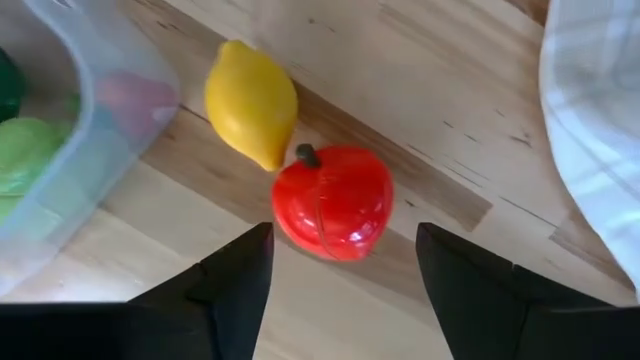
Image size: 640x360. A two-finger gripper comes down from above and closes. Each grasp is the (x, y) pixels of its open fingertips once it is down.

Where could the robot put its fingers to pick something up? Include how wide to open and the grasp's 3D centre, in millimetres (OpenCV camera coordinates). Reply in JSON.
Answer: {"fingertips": [[255, 201], [332, 114]], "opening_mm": 63, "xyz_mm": [-16, -12, 173]}

